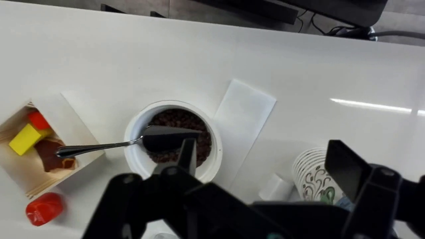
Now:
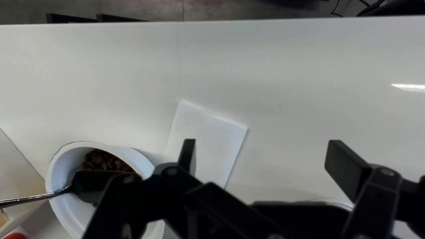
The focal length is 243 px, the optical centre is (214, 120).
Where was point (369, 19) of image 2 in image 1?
[353, 39]
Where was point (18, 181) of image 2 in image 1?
[83, 137]
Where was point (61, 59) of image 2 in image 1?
[141, 42]
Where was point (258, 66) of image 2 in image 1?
[289, 60]
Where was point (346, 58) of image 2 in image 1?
[340, 60]
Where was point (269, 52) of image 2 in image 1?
[296, 52]
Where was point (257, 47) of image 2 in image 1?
[290, 48]
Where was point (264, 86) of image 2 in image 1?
[291, 72]
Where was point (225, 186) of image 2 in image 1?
[255, 140]
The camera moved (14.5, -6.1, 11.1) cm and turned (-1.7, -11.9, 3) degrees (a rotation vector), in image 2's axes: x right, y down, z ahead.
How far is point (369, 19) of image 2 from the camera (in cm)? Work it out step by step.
In image 1: (353, 39)
Lens distortion: small
Corrected for the turn = (353, 39) rotated by (1.7, 11.9, -3) degrees = (427, 7)
Disparity in x = 427 - 369 = 58 px
Pixels from centre = 427 - 214 = 213 px
Depth = (focal length × move right - pixels from centre × move ahead) / disparity = (243 × 14.5 - 213 × 11.1) / 58 = (3523.5 - 2364.3) / 58 = 1159.2 / 58 = 20.0 cm
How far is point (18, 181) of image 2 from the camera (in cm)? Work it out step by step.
In image 1: (83, 137)
Lens distortion: small
Corrected for the turn = (83, 137) rotated by (1.7, 11.9, -3) degrees = (143, 134)
Disparity in x = 143 - 18 = 125 px
Pixels from centre = 143 - 214 = -71 px
Depth = (focal length × move right - pixels from centre × move ahead) / disparity = (243 × 14.5 - (-71) × 11.1) / 125 = (3523.5 - (-788.1)) / 125 = 4311.6 / 125 = 34.5 cm
